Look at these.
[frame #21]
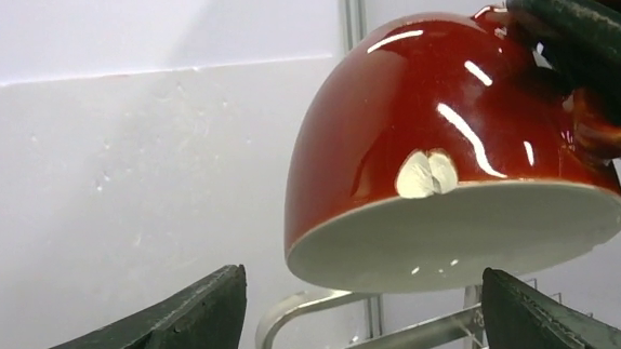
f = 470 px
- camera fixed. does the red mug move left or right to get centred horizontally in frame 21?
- Left
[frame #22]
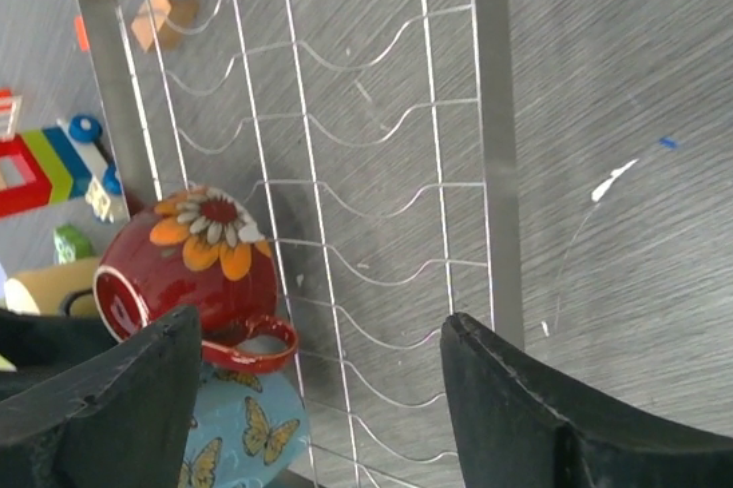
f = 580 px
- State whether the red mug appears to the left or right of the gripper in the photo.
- Left
